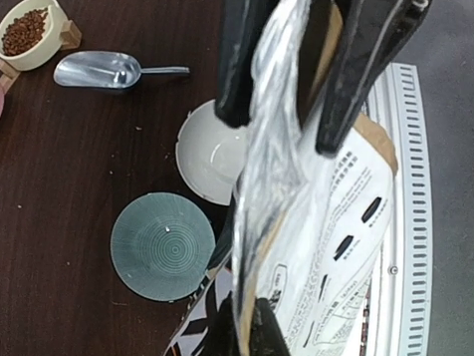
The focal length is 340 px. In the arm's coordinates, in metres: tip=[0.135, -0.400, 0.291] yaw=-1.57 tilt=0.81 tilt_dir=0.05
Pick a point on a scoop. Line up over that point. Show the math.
Scoop: pixel (106, 70)
Going straight down, the gripper lands at: (258, 280)
Gap right in the image ≈ -0.192 m
Gap up in the image ≈ 0.248 m
Image right, in the arm's axes = (cos(yaw), sin(yaw)) = (cos(-1.57), sin(-1.57)) = (0.001, -1.000)
Image up, in the arm's axes = (-sin(yaw), cos(yaw)) = (1.000, 0.001)
Move = gap right · image right + gap up · image up = -0.192 · (0.001, -1.000) + 0.248 · (1.000, 0.001) = (0.248, 0.192) m
Target = tip + move = (0.135, -0.400) + (0.248, 0.192) = (0.383, -0.208) m
Length of the move = √(0.248² + 0.192²) = 0.314 m
Lined up before the move (within 0.02 m)? 0.314 ≥ 0.02, so no
